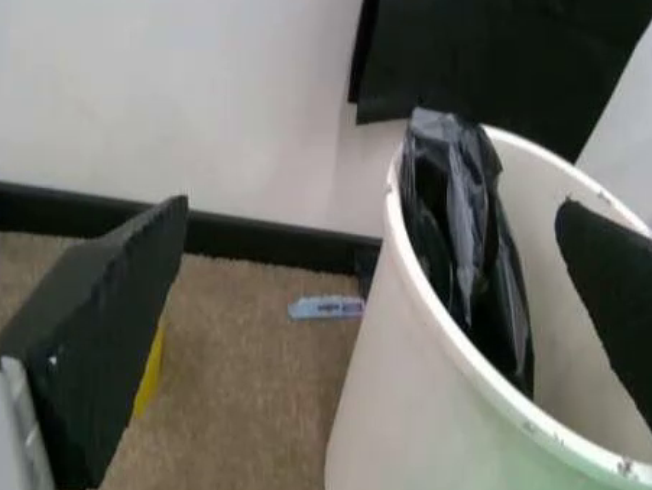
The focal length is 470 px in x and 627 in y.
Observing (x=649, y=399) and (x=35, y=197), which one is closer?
(x=649, y=399)

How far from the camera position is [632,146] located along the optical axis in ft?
2.071

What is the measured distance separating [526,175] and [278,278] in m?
0.331

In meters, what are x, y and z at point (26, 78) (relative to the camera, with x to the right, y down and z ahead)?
(-0.303, -0.126, 0.470)

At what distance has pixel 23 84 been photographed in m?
0.473

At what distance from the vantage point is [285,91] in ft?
1.701

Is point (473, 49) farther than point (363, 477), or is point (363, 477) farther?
point (473, 49)

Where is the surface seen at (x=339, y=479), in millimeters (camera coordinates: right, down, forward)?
(12, 160, 438)

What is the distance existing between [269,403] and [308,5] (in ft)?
1.058

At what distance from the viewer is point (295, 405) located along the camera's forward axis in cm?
53.1

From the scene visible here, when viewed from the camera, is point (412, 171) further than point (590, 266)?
Yes

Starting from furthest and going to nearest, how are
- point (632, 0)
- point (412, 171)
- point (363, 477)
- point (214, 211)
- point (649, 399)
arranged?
point (214, 211) → point (632, 0) → point (363, 477) → point (412, 171) → point (649, 399)

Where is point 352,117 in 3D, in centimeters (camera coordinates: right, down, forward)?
(3.1, -11.2, 54.8)

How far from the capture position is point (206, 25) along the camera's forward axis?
468 millimetres

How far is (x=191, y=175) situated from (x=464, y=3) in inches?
13.23

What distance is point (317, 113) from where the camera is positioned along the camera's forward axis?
1.767 feet

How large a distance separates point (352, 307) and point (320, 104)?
21.4 centimetres

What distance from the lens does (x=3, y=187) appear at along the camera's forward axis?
1.729 ft

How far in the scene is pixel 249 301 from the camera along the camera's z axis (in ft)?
1.959

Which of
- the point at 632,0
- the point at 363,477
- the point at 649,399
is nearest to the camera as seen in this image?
the point at 649,399

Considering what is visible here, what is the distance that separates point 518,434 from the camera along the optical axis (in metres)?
0.254

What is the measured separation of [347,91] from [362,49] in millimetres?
65

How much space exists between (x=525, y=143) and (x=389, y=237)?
194 mm
